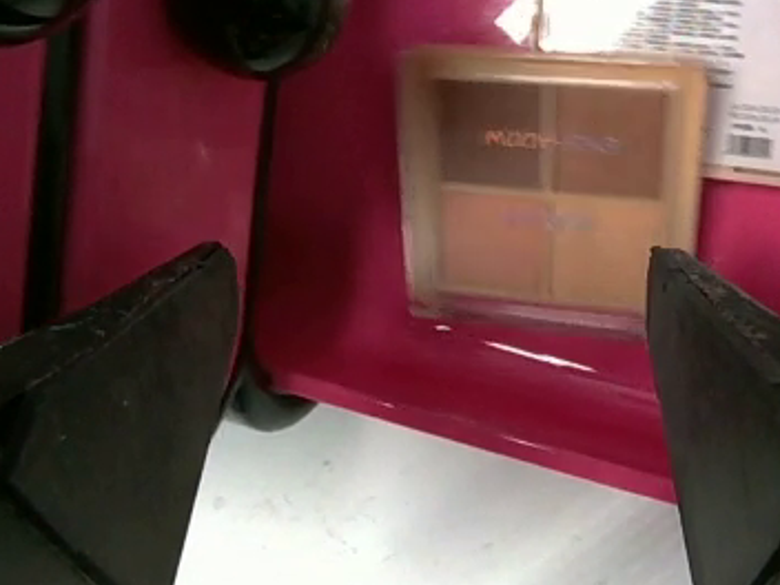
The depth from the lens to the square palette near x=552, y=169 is 201mm.
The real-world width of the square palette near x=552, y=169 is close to 69mm.
